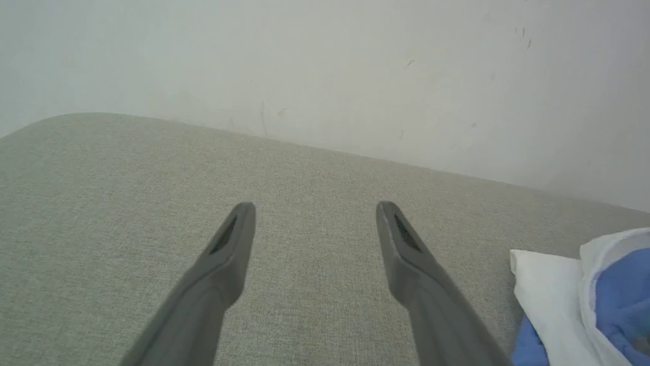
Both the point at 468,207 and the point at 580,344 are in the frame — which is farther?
the point at 468,207

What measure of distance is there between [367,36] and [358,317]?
42.8cm

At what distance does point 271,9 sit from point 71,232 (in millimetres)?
399

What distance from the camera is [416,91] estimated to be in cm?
54.1

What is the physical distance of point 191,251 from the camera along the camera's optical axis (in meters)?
0.25

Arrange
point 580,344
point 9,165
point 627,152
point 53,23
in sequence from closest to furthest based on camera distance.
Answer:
point 580,344, point 9,165, point 53,23, point 627,152

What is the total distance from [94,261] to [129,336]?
0.07 meters

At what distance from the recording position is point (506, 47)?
1.616 feet

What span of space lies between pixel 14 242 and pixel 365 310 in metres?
0.27

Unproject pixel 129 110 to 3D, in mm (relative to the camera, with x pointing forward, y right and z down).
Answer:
(575, -370, -138)

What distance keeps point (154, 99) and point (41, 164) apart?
27.8 centimetres

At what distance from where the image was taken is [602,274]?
211 mm

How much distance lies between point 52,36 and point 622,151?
3.572 ft

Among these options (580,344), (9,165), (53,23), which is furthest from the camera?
(53,23)

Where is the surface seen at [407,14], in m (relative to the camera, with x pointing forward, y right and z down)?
(0.468, 0.128, -0.264)

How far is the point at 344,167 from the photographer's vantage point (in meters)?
0.39

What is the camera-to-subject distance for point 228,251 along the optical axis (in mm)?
85

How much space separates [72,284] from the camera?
21.4cm

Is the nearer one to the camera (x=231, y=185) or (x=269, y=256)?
(x=269, y=256)

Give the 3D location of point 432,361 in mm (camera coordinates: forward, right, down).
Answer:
(65, 22, 37)

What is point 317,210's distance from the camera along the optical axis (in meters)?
0.31

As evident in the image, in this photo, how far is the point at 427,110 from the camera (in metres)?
0.56

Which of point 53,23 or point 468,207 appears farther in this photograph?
point 53,23
